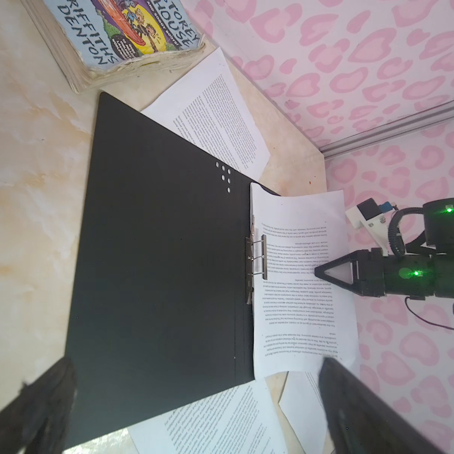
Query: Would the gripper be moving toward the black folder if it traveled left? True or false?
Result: True.
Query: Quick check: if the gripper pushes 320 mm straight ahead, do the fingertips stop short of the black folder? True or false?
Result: False.
